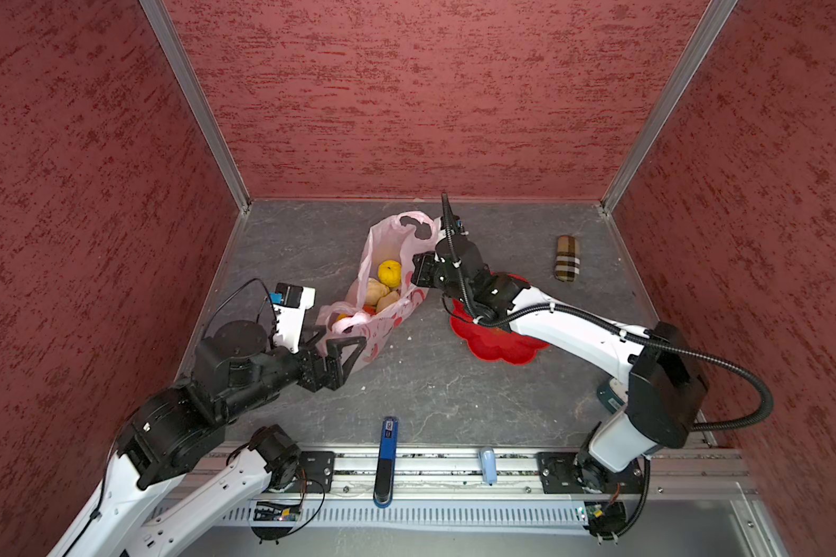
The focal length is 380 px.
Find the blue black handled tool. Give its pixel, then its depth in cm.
(391, 424), 78.1 cm
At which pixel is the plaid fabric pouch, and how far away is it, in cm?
(568, 260), 105.6 cm
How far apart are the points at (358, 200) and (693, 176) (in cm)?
91.3
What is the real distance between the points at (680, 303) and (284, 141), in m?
1.14
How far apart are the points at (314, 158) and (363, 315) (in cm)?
69.4
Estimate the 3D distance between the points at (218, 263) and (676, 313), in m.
1.26
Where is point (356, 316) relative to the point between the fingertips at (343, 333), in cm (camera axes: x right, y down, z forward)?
2.6, -3.6, -3.9
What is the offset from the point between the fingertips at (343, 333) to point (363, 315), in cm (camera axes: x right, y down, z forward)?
3.6, -3.7, -3.5
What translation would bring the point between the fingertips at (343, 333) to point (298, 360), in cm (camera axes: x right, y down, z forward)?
-4.5, 1.3, -9.5
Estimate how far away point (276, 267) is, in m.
1.08
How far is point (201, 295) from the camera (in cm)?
104.2
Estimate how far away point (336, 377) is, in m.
0.52
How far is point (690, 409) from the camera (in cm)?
45.7
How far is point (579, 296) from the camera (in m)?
1.02
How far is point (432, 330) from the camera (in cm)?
95.4
